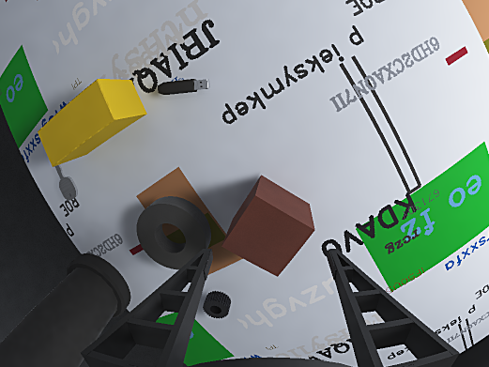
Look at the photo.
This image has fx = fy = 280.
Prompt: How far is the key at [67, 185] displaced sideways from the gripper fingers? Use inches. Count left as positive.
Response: 8.9

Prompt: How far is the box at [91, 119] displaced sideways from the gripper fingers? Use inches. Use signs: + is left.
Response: 5.4

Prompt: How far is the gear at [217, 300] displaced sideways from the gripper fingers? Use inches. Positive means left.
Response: 2.1

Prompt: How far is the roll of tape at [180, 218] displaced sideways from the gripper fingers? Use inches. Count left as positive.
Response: 3.1

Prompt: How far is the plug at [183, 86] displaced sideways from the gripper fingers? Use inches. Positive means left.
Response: 2.8

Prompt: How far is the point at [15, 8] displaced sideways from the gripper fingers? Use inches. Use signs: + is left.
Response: 12.8

